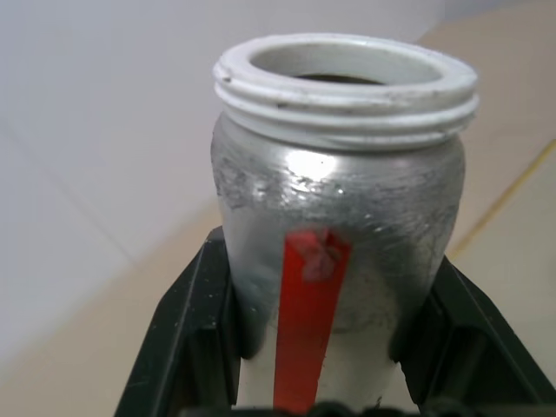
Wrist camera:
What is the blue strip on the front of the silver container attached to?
The strip is red, not blue; it's on the container's side.
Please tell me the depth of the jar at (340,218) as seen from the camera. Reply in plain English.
It's roughly 0.054 m from the lens.
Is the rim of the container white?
Yes, it's white.
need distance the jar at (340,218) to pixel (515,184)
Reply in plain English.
roughly 0.274 m
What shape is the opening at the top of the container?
Round
